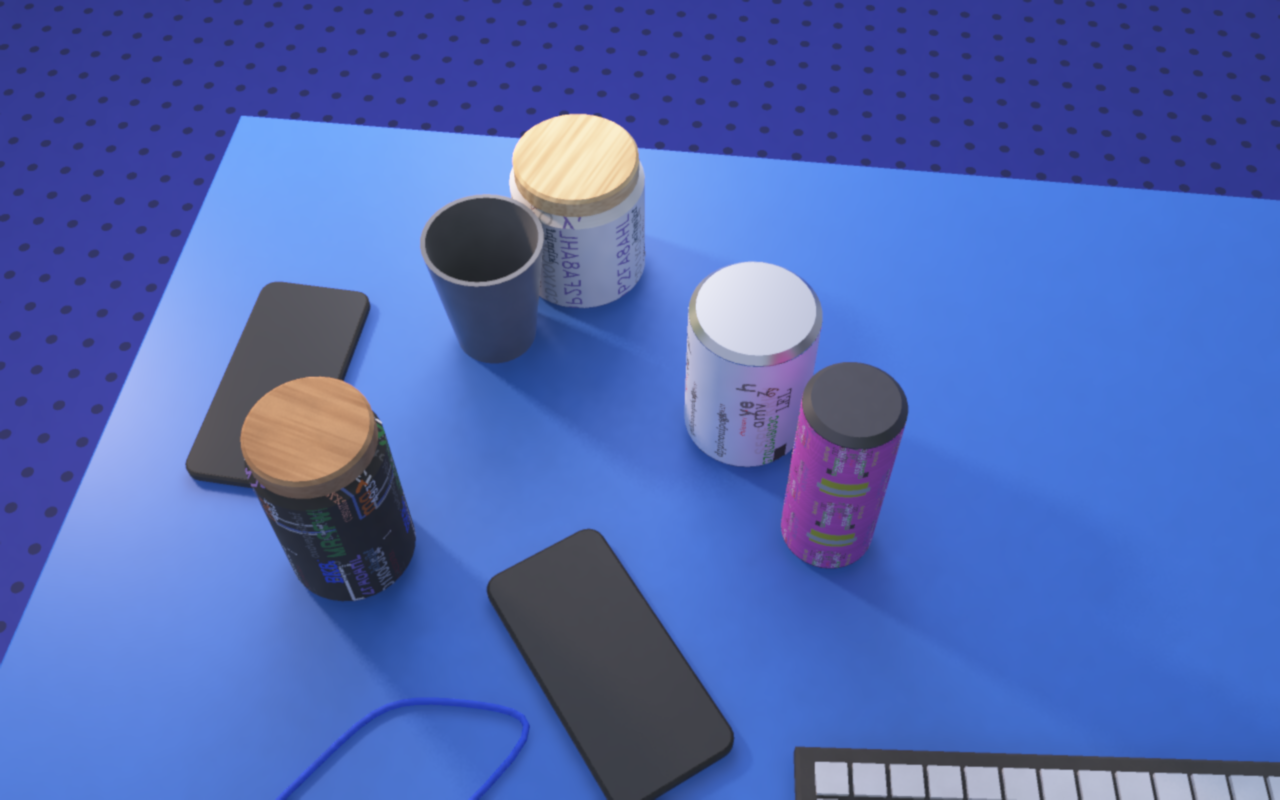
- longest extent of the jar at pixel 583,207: 12.2 cm
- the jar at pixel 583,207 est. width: 6.7 cm
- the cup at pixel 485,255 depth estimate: 80.9 cm
